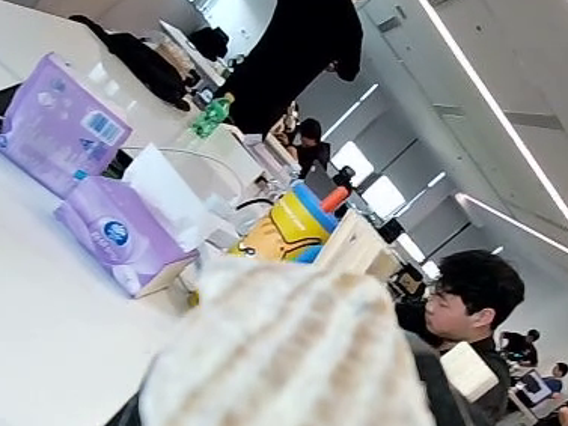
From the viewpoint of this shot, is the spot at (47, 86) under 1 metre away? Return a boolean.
True
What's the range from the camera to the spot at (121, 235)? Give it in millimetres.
Approx. 477 millimetres.
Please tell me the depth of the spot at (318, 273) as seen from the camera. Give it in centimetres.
Approx. 8.1 centimetres.
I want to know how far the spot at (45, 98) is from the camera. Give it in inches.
Approx. 19.3 inches.
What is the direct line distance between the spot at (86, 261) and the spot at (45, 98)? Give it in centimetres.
Approx. 16.5 centimetres.
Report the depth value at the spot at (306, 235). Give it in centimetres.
Approx. 53.0 centimetres.
